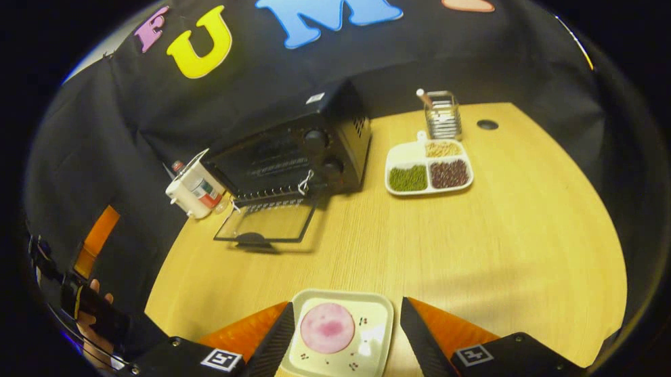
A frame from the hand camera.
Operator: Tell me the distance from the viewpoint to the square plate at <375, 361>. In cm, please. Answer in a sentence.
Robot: The camera sees the square plate at <375, 361> at a depth of 16.4 cm.
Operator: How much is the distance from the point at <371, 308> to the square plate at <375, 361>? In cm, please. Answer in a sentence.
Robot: Going straight from the point at <371, 308> to the square plate at <375, 361> covers 8.0 cm.
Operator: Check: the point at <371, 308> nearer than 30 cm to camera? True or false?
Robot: true
